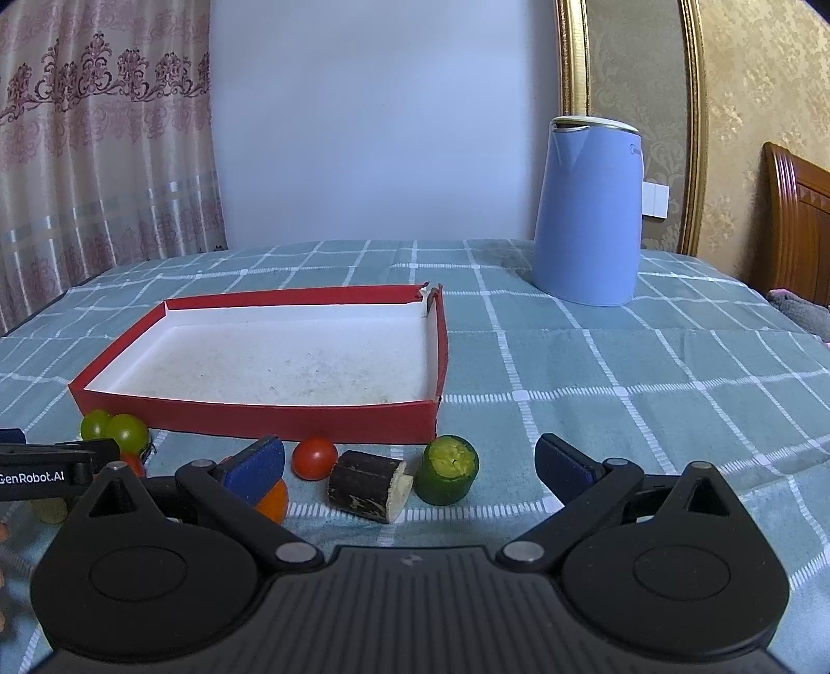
Operator: If the robot picked up the blue kettle, would it need to carry it left or right to reach the green cucumber chunk?
Robot: left
Operator: To get to the blue kettle in this view, which way must the red tomato at (314,458) slide, left or right?
Robot: right
Operator: Tell me whether the green cucumber chunk needs to go down or up in the image to reach the blue kettle.
Robot: up
Operator: Considering the gripper fingers open to 4 cm, is the green cucumber chunk narrow enough to fit between them? Return a boolean.
Robot: true
Operator: Which horizontal direction does the green cucumber chunk take toward the teal checked cloth at (622,363) in this image, right or left?
Robot: right
